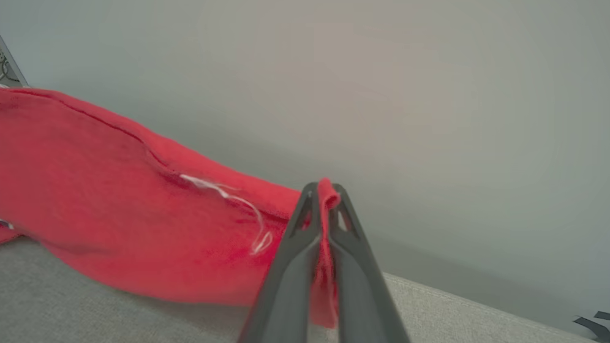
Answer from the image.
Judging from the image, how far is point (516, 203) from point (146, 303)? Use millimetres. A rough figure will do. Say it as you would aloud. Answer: three hundred ninety-six millimetres
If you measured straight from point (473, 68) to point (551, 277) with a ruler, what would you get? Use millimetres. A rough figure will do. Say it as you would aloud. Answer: three hundred thirty-six millimetres
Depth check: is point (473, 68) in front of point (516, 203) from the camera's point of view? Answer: yep
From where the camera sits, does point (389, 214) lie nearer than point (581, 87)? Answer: nope
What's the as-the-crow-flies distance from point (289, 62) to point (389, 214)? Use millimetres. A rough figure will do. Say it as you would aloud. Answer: two hundred fifty-two millimetres
